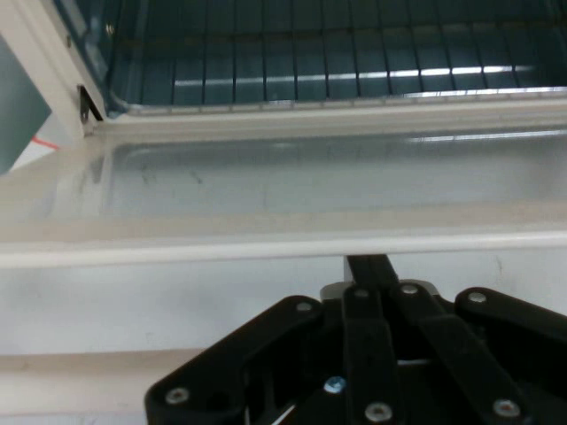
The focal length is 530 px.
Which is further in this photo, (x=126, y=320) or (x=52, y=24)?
(x=126, y=320)

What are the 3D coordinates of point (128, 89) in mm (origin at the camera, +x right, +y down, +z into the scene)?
(-121, -95, 420)

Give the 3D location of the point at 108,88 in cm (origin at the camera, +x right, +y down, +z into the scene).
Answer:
(-12.8, -9.1, 39.5)

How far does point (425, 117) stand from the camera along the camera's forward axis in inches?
15.43

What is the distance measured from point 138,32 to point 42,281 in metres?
0.216

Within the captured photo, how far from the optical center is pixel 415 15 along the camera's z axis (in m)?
0.463

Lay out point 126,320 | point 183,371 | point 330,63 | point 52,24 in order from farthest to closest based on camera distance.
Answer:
point 330,63 → point 126,320 → point 52,24 → point 183,371

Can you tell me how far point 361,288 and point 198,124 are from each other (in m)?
0.265

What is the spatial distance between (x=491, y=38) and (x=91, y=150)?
0.333 meters

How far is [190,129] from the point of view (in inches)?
15.33

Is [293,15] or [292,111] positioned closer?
[292,111]

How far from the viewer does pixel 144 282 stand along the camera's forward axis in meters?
0.386

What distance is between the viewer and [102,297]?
382 mm

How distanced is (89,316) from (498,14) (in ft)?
1.339

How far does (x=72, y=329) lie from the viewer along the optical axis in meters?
0.373

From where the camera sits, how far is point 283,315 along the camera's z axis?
13.8 centimetres

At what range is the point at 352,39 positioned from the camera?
456 millimetres

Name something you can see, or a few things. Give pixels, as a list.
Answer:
- black linkage [373, 363]
